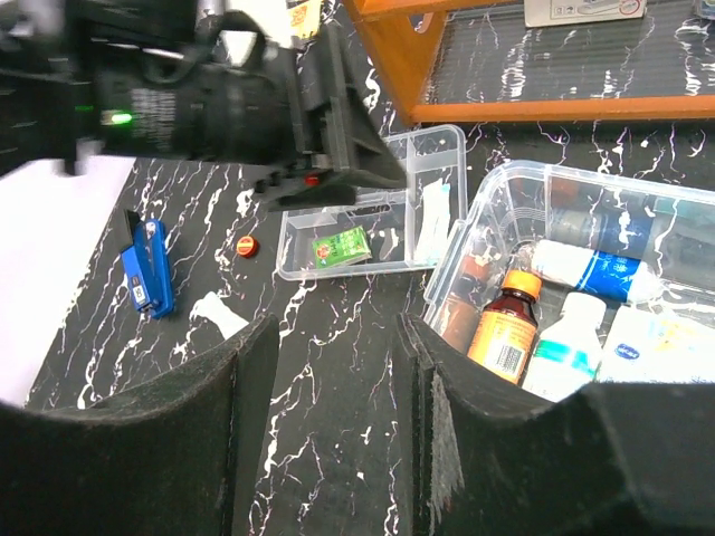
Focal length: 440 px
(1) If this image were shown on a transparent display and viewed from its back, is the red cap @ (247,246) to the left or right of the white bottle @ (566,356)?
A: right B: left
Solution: A
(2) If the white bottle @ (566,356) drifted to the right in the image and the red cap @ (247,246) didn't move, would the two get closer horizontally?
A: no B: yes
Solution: A
